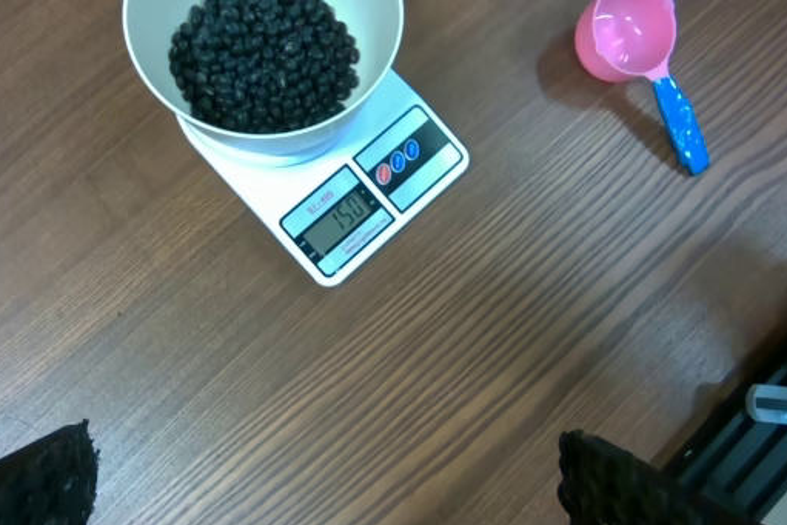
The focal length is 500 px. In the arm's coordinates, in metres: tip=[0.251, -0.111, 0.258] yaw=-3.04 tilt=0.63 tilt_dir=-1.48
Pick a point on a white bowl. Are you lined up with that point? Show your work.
White bowl: pixel (370, 25)
Where the gripper would land if lowered vertically: (334, 387)
Error right in the image ≈ 0.021 m
Error up in the image ≈ 0.246 m
Image right, in the arm's axes = (cos(yaw), sin(yaw)) = (cos(-3.04), sin(-3.04)) = (-0.995, -0.101)
Image up, in the arm's axes = (-sin(yaw), cos(yaw)) = (0.101, -0.995)
Move = error right × image right + error up × image up = 0.021 × (-0.995, -0.101) + 0.246 × (0.101, -0.995) = (0.004, -0.247) m
Goal = tip + move = (0.251, -0.111) + (0.004, -0.247) = (0.255, -0.358) m
Length of the move = √(0.004² + (-0.247)²) = 0.247 m
Lined up (within 0.02 m)? 0.247 ≥ 0.02, so no
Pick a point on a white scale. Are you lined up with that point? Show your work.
White scale: pixel (334, 202)
Where the gripper would land if lowered vertically: (334, 387)
Error right in the image ≈ -0.001 m
Error up in the image ≈ 0.132 m
Image right, in the arm's axes = (cos(yaw), sin(yaw)) = (cos(-3.04), sin(-3.04)) = (-0.995, -0.101)
Image up, in the arm's axes = (-sin(yaw), cos(yaw)) = (0.101, -0.995)
Move = error right × image right + error up × image up = -0.001 × (-0.995, -0.101) + 0.132 × (0.101, -0.995) = (0.014, -0.131) m
Goal = tip + move = (0.251, -0.111) + (0.014, -0.131) = (0.265, -0.242) m
Length of the move = √(0.014² + (-0.131)²) = 0.132 m
Lined up (within 0.02 m)? 0.132 ≥ 0.02, so no
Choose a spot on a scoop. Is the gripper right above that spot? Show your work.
Scoop: pixel (626, 28)
Where the gripper would land if lowered vertically: (334, 387)
Error right in the image ≈ 0.223 m
Error up in the image ≈ 0.277 m
Image right, in the arm's axes = (cos(yaw), sin(yaw)) = (cos(-3.04), sin(-3.04)) = (-0.995, -0.101)
Image up, in the arm's axes = (-sin(yaw), cos(yaw)) = (0.101, -0.995)
Move = error right × image right + error up × image up = 0.223 × (-0.995, -0.101) + 0.277 × (0.101, -0.995) = (-0.194, -0.298) m
Goal = tip + move = (0.251, -0.111) + (-0.194, -0.298) = (0.057, -0.409) m
Length of the move = √((-0.194)² + (-0.298)²) = 0.356 m
Lined up (within 0.02 m)? 0.356 ≥ 0.02, so no
